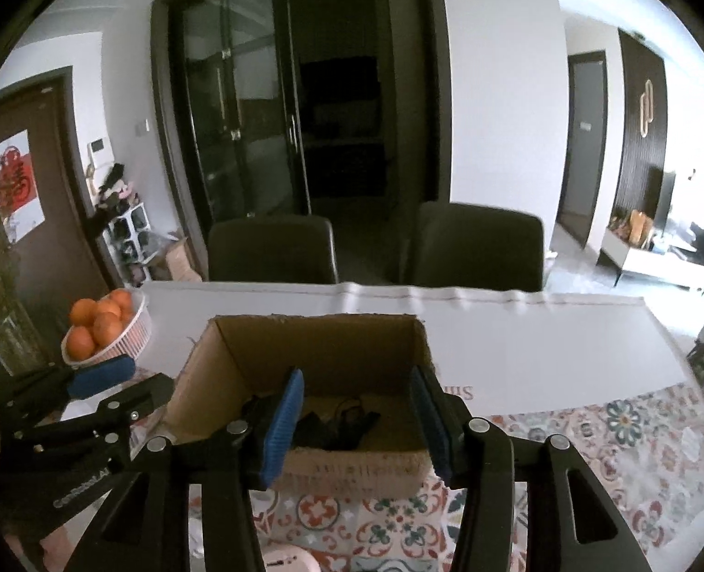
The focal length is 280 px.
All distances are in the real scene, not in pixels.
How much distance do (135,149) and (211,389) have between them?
73.25 inches

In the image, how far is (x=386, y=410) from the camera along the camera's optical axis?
1.096 feet

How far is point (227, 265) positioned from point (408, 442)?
0.612 metres

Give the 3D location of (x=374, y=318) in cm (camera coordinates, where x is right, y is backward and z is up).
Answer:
(2.2, -27.7, -3.2)

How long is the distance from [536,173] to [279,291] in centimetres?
127.0

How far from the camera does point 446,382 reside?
1.234ft

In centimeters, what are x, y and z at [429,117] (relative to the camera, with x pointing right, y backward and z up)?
(38.1, -120.7, 84.8)

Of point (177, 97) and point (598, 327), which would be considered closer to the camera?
point (598, 327)

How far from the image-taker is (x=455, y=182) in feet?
3.900

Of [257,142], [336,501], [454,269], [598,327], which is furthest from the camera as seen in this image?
[257,142]

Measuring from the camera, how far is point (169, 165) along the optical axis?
131.7 centimetres

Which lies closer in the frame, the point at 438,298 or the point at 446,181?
the point at 438,298

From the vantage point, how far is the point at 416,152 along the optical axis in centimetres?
135.0

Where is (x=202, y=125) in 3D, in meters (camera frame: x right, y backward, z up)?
(-0.859, -1.278, 0.932)

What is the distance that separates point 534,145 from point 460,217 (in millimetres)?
804

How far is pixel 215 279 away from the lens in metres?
0.711

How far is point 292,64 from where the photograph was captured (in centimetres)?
105.8

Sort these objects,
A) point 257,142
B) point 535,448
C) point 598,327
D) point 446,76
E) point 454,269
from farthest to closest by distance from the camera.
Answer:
1. point 257,142
2. point 446,76
3. point 454,269
4. point 598,327
5. point 535,448

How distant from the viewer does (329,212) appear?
63.08 inches

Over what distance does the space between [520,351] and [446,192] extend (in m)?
0.995

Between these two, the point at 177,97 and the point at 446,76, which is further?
the point at 177,97

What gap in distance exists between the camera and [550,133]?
944 mm

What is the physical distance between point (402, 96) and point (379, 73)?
0.173 m
